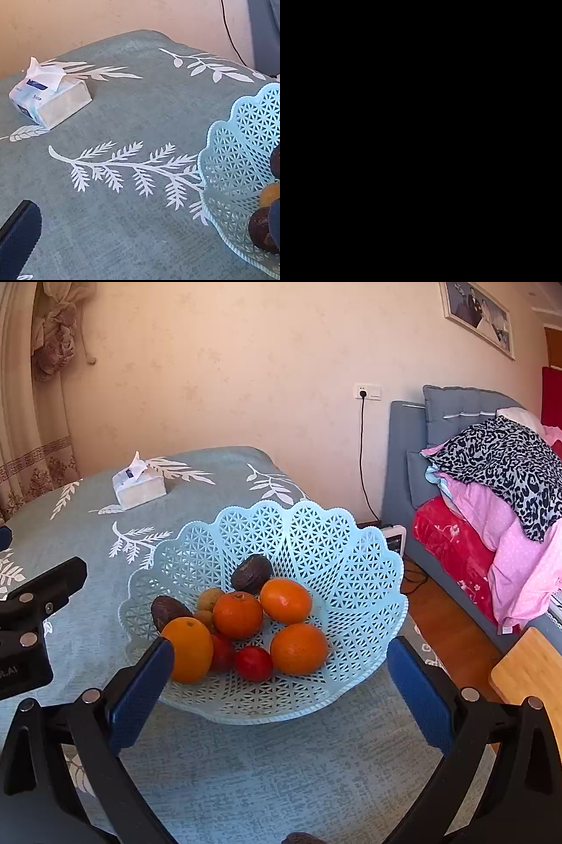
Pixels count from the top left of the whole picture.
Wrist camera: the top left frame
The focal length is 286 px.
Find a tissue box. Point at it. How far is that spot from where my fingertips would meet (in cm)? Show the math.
Where the fingertips would meet: at (154, 194), depth ≈ 13.1 cm
Tissue box: at (50, 99), depth ≈ 40.0 cm
Forward = object depth - fingertip depth = 40.0 - 13.1 = 26.9 cm
Right of the fingertips ≈ -15.3 cm
Down from the fingertips ≈ -6.5 cm
Distance = √(forward² + right² + down²) = √(26.9² + (-15.3)² + (-6.5)²) = 31.6 cm
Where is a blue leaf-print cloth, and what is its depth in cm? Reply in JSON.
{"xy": [88, 231], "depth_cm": 25.3}
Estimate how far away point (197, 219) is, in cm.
24.2
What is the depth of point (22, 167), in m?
0.350
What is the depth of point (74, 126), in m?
0.403
